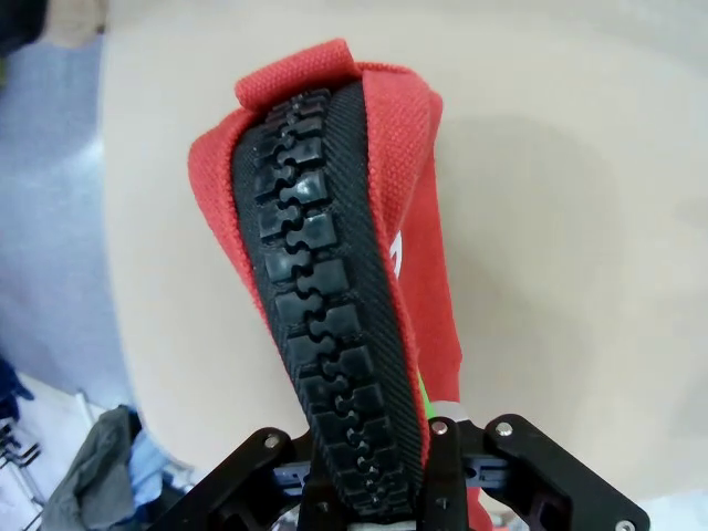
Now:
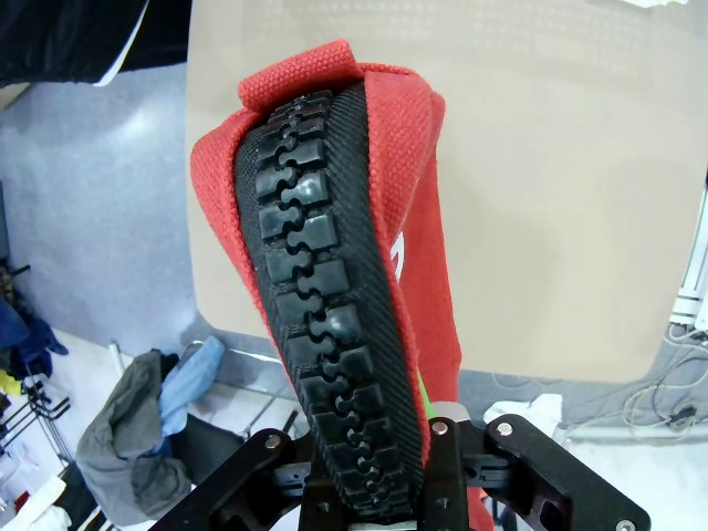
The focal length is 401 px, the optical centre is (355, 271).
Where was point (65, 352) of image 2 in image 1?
[32, 397]
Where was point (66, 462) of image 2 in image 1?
[40, 507]
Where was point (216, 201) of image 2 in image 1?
on the gripper
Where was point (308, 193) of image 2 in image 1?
moved
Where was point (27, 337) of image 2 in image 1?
out of view
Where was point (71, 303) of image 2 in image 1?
[34, 347]
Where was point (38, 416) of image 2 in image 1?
[8, 462]
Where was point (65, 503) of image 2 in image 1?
out of view
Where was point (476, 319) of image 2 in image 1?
[589, 456]
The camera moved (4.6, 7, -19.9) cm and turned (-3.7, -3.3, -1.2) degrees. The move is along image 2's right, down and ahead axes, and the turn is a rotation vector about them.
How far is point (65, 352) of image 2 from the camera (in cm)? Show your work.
In image 1: (32, 397)
Lens distortion: too large to triangulate
Estimated depth ≈ 209.8 cm
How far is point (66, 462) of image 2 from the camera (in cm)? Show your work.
In image 1: (40, 507)
Lens distortion: too large to triangulate
Estimated depth ≈ 267.9 cm
